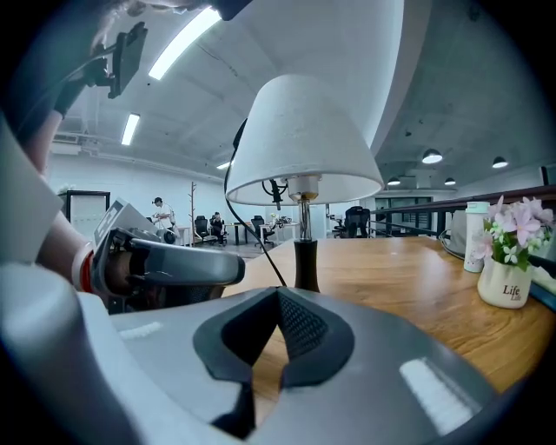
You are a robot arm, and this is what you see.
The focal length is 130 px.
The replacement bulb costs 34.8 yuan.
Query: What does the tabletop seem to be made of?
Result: Wood
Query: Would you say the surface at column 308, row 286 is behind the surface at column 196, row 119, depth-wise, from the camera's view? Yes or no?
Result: no
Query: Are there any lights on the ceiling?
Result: Yes, several
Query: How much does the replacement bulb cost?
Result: The replacement bulb costs 34.8 yuan.
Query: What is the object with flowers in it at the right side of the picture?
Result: A flower pot
